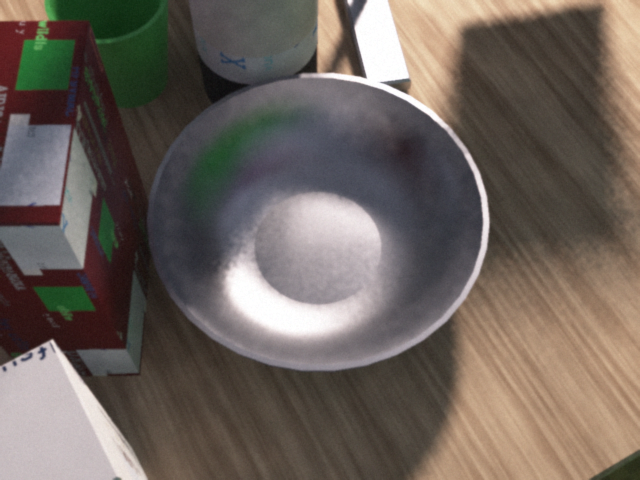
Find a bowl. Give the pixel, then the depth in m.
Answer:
(318, 222), 0.516 m

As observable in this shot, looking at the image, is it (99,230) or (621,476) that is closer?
(99,230)

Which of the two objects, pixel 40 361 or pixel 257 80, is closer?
pixel 40 361

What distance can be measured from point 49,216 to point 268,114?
221 millimetres

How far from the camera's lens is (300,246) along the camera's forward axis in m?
0.51

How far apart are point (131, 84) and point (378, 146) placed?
0.16m

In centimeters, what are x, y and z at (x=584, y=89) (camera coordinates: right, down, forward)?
(17.5, -10.0, 56.9)

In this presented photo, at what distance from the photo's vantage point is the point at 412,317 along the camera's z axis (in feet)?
1.54

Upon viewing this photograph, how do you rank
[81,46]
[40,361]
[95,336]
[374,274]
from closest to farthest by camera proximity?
[40,361] < [81,46] < [95,336] < [374,274]

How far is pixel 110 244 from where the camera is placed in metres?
0.40

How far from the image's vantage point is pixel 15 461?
0.960 feet

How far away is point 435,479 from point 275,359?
0.10 meters

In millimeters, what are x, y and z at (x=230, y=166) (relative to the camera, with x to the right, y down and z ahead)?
(-54, -44, 518)

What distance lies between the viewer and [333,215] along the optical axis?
0.52 metres

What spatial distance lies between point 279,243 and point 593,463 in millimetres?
212

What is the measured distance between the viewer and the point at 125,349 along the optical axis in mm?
437

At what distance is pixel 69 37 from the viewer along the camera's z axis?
1.188 feet

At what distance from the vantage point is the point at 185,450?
455mm

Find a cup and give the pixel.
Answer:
[128,54]
